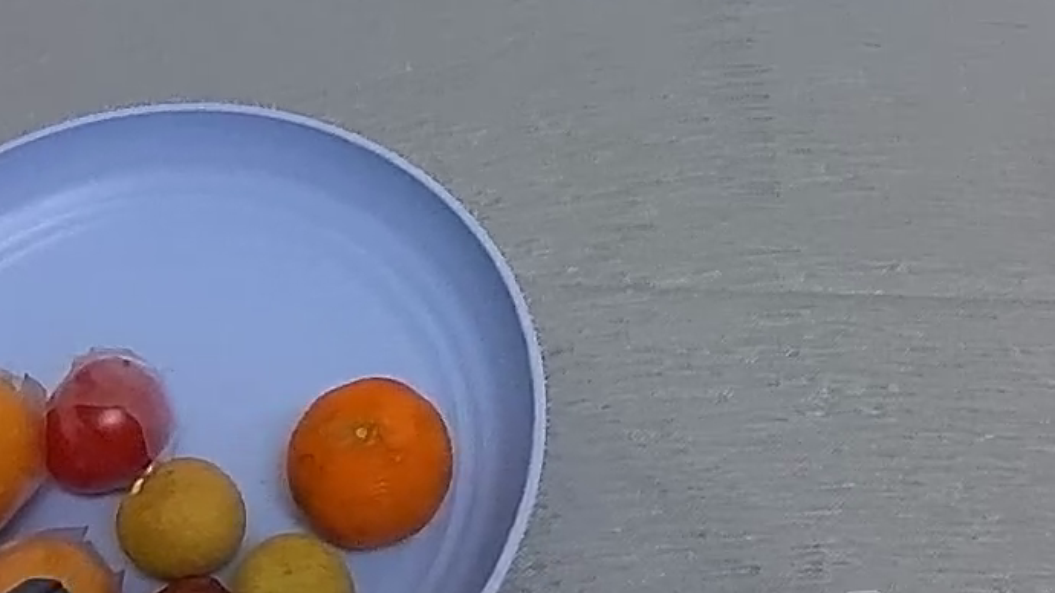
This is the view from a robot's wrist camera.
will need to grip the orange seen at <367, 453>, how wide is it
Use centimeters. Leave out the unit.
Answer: 3.7
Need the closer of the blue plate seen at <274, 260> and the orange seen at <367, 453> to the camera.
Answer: orange
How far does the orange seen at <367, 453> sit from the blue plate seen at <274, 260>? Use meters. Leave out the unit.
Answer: 0.079
